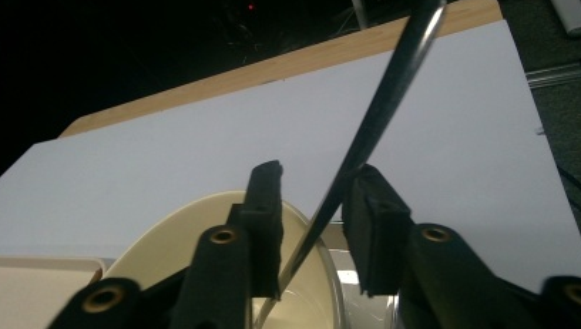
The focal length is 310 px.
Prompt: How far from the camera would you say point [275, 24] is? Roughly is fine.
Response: 187 centimetres

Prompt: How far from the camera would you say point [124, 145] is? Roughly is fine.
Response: 41 centimetres

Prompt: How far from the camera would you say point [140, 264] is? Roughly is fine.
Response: 15 centimetres

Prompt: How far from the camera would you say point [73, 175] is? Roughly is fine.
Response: 42 centimetres

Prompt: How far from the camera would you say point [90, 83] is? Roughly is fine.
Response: 123 centimetres

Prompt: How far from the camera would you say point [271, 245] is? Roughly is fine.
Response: 7 centimetres

